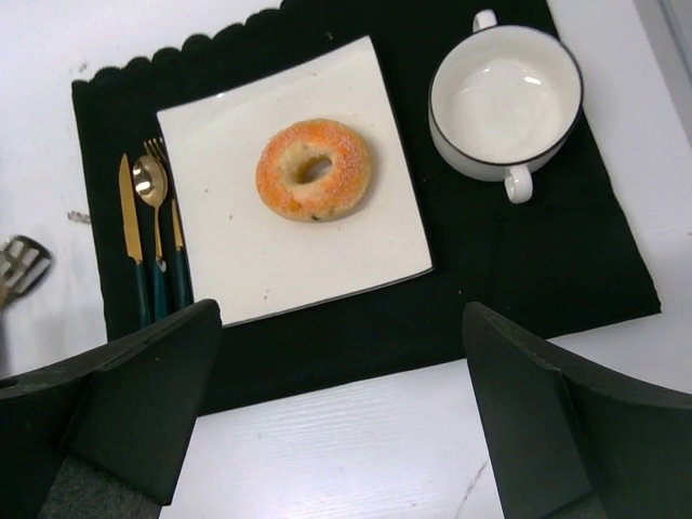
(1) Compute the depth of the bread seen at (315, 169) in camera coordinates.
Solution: 0.354 meters
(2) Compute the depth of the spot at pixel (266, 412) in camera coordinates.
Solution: 0.371 meters
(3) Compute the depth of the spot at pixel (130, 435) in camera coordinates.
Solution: 0.094 meters
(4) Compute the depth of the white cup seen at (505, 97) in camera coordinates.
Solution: 0.336 meters
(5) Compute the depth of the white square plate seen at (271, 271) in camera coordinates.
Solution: 0.369 meters
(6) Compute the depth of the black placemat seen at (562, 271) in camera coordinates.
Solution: 0.322 meters
